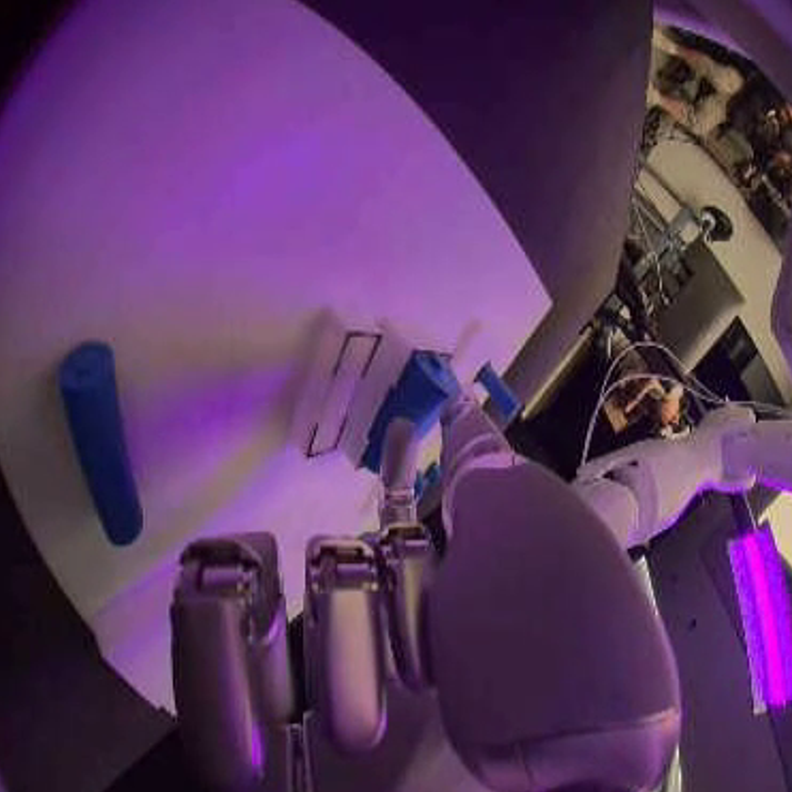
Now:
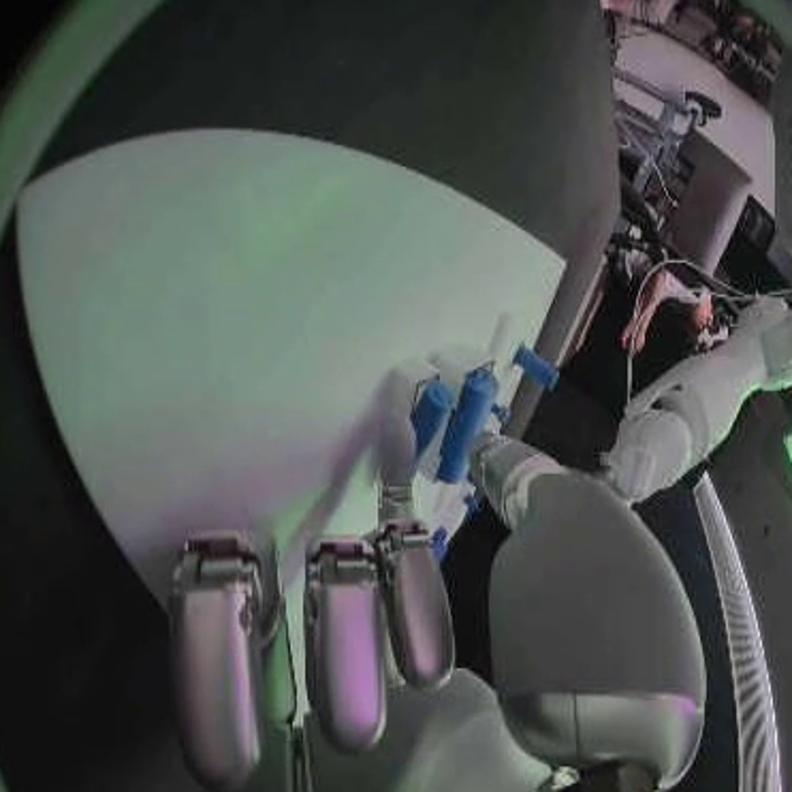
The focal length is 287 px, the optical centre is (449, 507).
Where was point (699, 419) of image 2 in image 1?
[649, 499]
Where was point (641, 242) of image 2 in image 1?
[627, 323]
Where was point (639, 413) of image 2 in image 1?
[591, 477]
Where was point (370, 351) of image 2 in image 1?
[306, 271]
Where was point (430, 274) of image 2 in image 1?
[399, 219]
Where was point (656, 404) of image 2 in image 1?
[609, 474]
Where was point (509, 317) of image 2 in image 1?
[480, 325]
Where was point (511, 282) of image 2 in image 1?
[490, 287]
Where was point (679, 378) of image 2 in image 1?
[637, 455]
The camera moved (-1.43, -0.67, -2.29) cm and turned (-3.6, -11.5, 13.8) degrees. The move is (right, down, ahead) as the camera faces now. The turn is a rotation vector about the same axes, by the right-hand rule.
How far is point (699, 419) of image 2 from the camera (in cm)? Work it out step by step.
Match in image 1: (649, 499)
Lens distortion: too large to triangulate
Estimated depth ≈ 30.0 cm
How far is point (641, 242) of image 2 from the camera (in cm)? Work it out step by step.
Match in image 1: (627, 323)
Lens distortion: too large to triangulate
Estimated depth ≈ 50.8 cm
